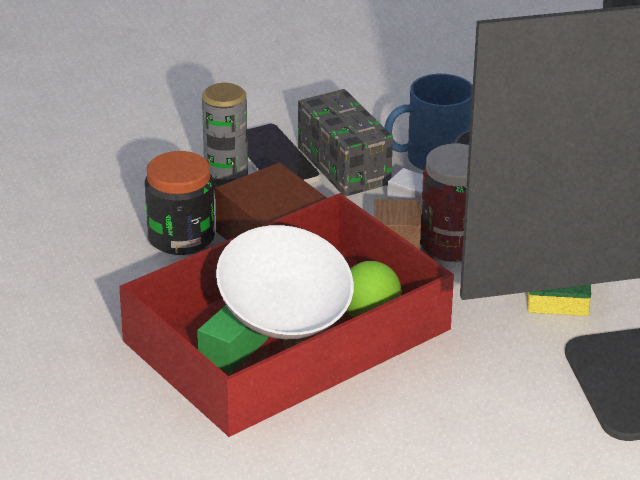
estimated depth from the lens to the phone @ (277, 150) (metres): 2.38
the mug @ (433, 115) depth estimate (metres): 2.31
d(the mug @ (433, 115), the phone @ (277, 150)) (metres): 0.21
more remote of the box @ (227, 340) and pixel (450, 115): pixel (450, 115)
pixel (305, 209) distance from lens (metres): 2.15
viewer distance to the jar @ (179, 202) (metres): 2.16
